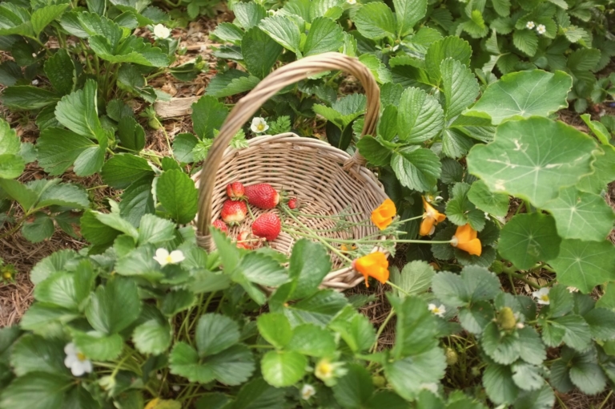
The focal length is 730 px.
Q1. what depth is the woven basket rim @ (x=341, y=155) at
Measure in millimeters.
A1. 1056 millimeters

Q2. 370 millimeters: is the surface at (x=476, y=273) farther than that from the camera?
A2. Yep

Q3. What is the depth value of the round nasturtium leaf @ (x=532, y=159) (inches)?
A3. 35.5 inches

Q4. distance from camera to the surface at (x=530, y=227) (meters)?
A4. 0.944 meters

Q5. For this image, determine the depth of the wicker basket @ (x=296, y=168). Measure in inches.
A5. 43.9 inches

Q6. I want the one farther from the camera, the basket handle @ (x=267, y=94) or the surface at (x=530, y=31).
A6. The surface at (x=530, y=31)

